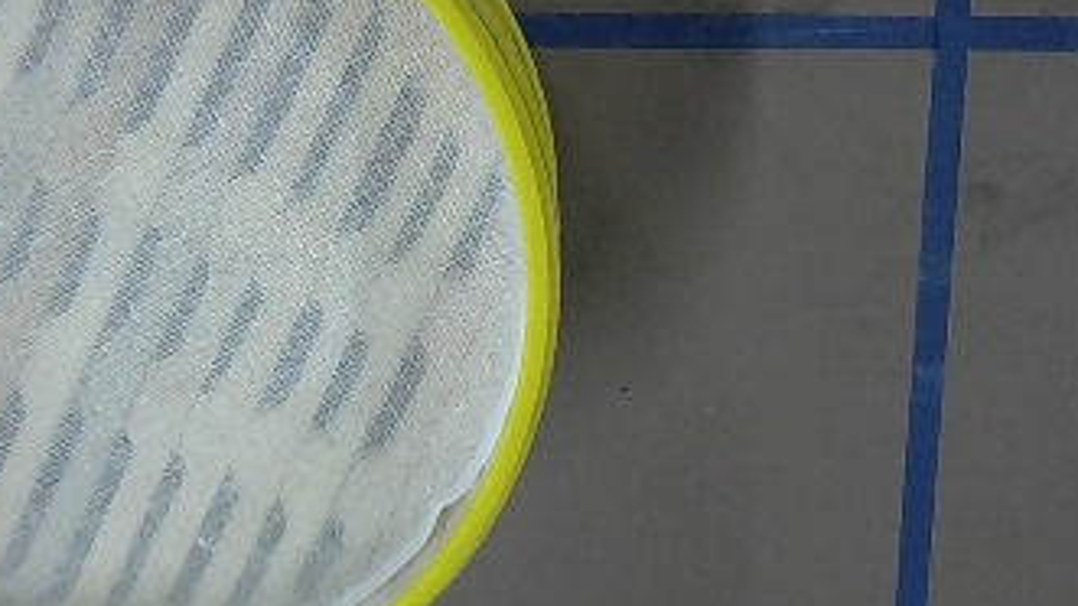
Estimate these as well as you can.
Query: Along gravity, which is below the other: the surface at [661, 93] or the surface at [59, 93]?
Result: the surface at [661, 93]
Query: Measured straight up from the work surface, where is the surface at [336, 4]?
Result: ~88 mm
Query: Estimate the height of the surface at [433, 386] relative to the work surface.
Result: ~88 mm
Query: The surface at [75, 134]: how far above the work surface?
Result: ~87 mm
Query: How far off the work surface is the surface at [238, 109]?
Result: ~87 mm
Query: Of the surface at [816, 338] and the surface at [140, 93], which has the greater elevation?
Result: the surface at [140, 93]
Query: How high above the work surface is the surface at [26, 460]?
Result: ~86 mm
